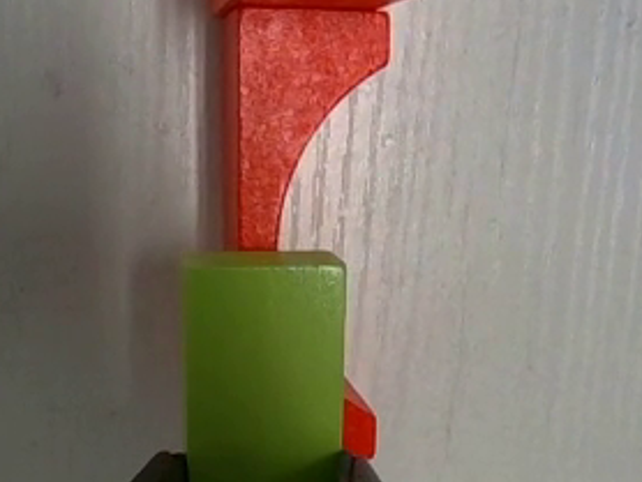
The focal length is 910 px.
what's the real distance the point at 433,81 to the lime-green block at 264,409 about 72 millimeters
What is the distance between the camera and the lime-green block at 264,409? about 139 millimeters
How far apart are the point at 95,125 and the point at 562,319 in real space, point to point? about 100 millimeters
